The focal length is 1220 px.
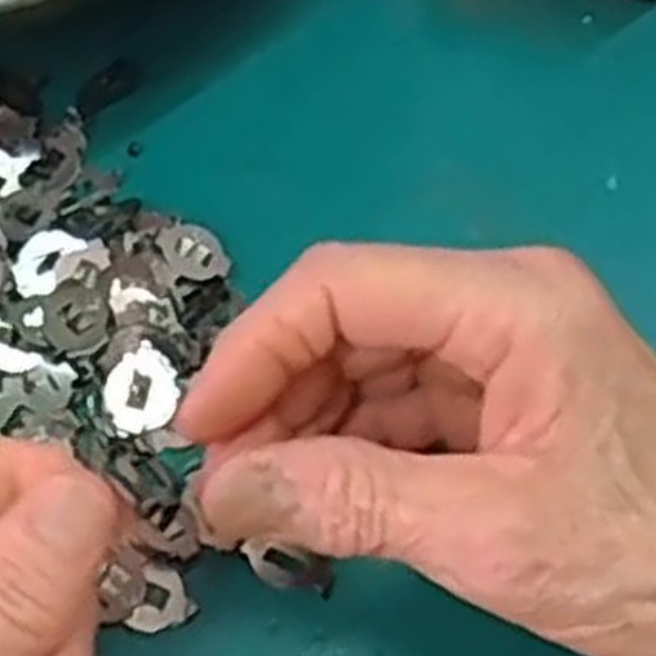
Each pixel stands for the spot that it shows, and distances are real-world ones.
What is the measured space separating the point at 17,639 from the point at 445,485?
82 mm

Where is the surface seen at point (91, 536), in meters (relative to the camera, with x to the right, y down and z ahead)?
(-0.043, 0.038, 0.223)

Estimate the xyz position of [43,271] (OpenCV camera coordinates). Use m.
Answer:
(-0.074, -0.015, 0.314)

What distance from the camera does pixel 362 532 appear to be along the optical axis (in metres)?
0.236

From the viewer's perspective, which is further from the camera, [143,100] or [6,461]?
[143,100]

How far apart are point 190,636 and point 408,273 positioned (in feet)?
0.347

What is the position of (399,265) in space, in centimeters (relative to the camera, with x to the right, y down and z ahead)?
(1.3, -1.2, 23.5)

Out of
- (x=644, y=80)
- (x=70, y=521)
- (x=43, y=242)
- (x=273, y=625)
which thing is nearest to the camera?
(x=70, y=521)

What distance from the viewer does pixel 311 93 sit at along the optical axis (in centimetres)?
35.4

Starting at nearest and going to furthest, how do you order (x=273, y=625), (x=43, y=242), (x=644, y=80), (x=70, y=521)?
(x=70, y=521) < (x=273, y=625) < (x=43, y=242) < (x=644, y=80)

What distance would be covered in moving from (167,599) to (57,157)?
0.415ft

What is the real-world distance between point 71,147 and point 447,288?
5.80 inches

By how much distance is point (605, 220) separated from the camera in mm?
333

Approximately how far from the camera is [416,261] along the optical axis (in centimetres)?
23.5

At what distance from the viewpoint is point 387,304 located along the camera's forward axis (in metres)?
0.235

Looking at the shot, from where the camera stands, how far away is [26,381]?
0.303 m

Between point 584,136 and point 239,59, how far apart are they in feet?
0.331

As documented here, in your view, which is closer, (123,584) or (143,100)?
(123,584)

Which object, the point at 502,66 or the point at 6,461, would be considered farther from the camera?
the point at 502,66

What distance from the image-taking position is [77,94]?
1.138ft

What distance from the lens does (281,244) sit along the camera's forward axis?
12.90 inches

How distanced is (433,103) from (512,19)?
1.47 inches

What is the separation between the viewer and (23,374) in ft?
0.997
